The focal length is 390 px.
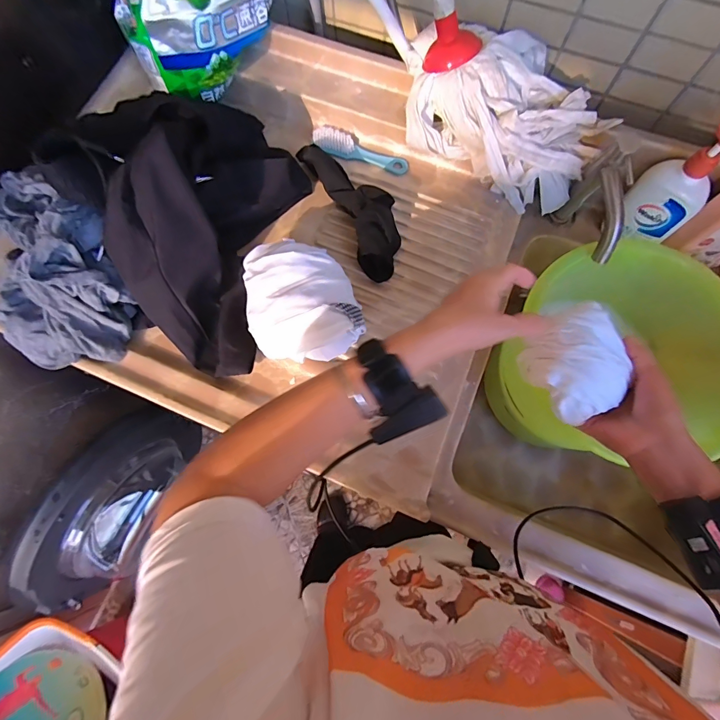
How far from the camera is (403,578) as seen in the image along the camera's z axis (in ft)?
1.02

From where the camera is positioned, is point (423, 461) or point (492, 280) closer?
point (492, 280)

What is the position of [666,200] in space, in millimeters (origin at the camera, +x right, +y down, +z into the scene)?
(429, -223, 544)

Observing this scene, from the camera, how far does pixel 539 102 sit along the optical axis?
556mm

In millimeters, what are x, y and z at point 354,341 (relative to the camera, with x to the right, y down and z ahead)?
(-7, -24, 512)

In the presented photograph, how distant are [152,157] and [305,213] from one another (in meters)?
0.22

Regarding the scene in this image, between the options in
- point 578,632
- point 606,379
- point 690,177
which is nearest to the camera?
point 578,632

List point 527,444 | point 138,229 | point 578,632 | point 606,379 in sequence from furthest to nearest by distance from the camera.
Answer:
point 527,444 > point 138,229 > point 606,379 > point 578,632

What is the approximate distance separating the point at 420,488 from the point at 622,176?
0.48m

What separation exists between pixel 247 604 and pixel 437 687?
0.385ft

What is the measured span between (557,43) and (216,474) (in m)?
0.80

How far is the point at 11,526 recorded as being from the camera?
760 millimetres

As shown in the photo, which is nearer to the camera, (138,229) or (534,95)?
(138,229)

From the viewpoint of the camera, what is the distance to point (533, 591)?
343 mm

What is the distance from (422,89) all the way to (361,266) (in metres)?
0.25

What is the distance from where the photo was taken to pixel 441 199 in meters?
0.63

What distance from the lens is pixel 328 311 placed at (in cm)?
44.6

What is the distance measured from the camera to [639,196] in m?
0.57

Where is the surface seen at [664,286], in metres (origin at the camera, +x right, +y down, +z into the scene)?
(0.459, -0.110, 0.586)

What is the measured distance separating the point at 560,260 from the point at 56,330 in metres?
0.70

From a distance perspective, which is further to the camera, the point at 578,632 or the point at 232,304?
the point at 232,304

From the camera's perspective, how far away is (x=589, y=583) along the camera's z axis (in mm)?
514

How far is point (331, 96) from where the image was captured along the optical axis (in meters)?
0.63
